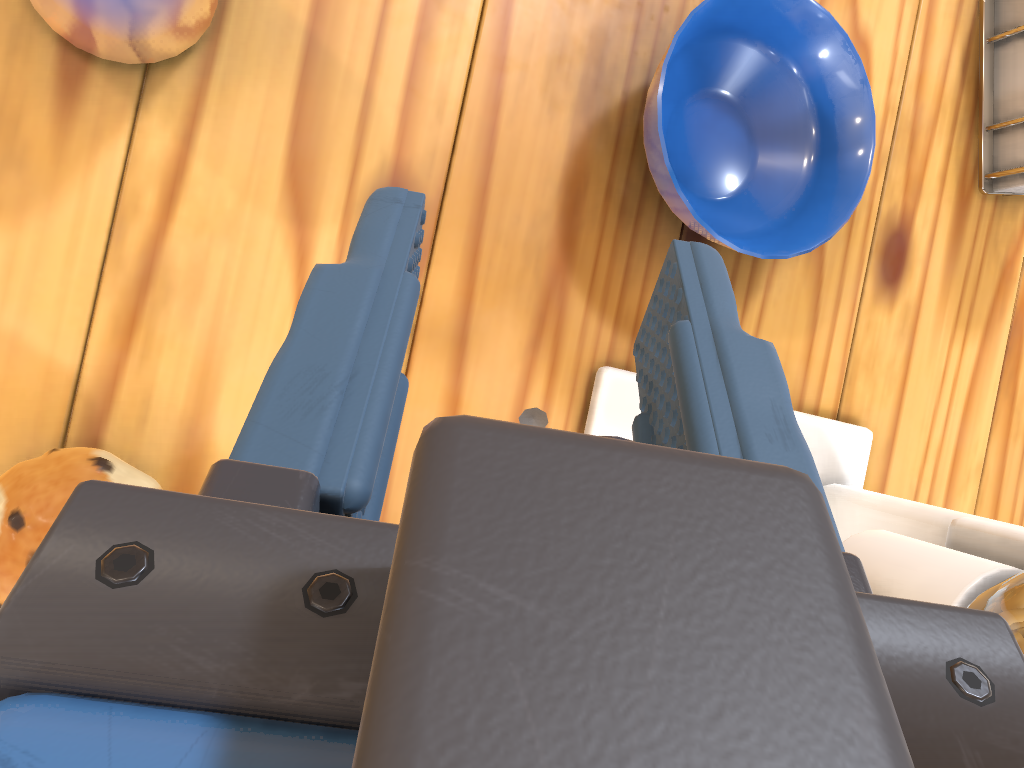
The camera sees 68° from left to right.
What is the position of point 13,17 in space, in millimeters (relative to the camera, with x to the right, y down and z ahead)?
(-213, -156, 326)

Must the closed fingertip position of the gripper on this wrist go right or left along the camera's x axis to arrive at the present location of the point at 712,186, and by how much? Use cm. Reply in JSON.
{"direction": "right", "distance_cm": 11.5}

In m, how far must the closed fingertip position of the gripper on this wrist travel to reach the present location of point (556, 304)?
0.273

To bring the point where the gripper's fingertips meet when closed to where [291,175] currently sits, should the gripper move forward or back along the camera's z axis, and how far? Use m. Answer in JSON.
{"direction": "forward", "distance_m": 0.215}

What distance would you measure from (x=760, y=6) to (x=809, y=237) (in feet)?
0.415

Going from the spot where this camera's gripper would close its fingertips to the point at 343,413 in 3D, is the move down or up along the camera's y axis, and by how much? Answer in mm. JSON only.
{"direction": "down", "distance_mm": 26}

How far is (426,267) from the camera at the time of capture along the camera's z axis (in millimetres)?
399

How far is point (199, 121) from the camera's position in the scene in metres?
0.355

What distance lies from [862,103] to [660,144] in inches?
5.45

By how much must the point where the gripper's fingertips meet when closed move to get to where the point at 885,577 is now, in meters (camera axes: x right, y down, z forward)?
(0.150, 0.103, 0.160)

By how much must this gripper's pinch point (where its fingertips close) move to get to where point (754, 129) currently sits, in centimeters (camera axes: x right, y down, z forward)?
(14.2, -13.2, 30.7)

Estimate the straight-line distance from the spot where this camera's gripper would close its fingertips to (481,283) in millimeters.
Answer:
257

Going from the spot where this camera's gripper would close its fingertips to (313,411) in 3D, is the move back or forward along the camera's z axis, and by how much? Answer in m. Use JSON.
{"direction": "back", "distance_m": 0.060}

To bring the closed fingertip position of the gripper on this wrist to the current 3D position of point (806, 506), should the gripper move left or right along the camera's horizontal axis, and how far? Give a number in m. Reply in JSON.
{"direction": "right", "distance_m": 0.016}

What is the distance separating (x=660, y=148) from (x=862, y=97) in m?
0.138

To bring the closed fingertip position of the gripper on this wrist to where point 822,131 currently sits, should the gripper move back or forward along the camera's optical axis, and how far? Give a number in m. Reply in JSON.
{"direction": "forward", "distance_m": 0.294}

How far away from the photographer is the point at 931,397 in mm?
539

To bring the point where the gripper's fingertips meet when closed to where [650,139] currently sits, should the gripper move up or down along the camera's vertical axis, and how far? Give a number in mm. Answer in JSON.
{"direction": "up", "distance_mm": 104}

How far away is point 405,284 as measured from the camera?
123 millimetres

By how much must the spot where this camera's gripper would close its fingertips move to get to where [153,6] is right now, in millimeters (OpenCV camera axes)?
(-140, -119, 131)
